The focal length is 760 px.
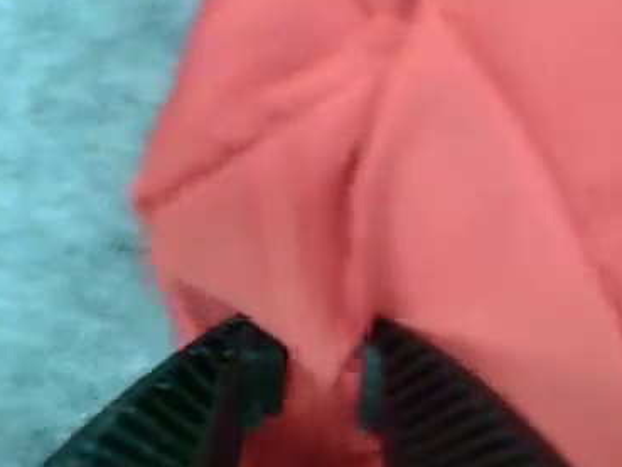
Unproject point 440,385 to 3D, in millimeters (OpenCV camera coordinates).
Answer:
(18, 21, 107)

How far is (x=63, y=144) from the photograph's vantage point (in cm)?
10.8

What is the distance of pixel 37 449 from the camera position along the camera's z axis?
0.14 meters

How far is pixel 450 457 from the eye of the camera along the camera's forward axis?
9.5cm

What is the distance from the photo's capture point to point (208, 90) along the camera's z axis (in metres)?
0.10

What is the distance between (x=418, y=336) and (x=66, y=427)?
0.06m

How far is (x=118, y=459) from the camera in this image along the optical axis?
0.312 feet

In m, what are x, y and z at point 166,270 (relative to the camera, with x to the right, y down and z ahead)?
(-0.022, 0.006, 0.115)

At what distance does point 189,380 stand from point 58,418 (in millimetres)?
39

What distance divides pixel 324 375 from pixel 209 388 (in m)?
0.02

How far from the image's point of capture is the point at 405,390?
0.11m

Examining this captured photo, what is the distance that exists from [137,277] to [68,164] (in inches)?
0.79

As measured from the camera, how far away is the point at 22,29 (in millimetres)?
101

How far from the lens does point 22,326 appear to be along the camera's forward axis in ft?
0.41

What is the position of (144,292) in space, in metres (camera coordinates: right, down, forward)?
(-0.026, 0.009, 0.119)

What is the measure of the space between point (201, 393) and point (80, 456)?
0.02 metres

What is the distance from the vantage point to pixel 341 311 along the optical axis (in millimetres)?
117
